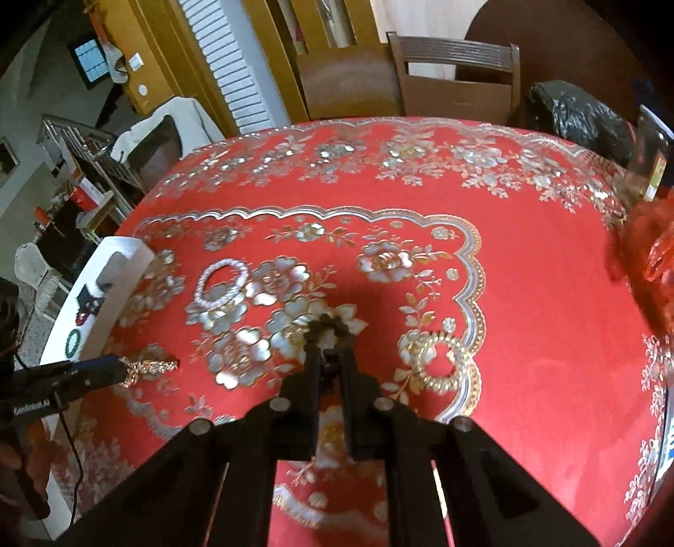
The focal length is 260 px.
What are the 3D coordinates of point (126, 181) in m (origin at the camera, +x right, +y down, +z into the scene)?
(-1.870, -0.998, 1.728)

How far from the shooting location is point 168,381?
0.201 meters

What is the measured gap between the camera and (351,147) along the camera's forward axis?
34.5cm

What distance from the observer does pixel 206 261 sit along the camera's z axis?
27.7 centimetres

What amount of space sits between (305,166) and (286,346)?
0.262m

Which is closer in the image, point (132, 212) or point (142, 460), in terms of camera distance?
point (142, 460)

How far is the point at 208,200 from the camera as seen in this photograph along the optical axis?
0.363 metres

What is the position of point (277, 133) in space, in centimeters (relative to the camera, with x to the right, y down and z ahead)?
(-9.9, -31.7, 45.5)

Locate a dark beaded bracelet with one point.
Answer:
[326,326]

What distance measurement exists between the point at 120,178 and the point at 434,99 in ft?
8.347

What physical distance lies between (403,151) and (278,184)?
179 millimetres

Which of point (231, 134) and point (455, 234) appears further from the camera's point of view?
point (231, 134)

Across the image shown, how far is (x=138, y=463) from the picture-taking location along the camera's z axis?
0.156m

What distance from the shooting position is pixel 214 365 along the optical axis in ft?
0.657

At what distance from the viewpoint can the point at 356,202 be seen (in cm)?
26.7

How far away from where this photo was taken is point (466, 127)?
325 mm

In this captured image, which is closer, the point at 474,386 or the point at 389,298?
the point at 474,386

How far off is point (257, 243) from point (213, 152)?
1.316 ft
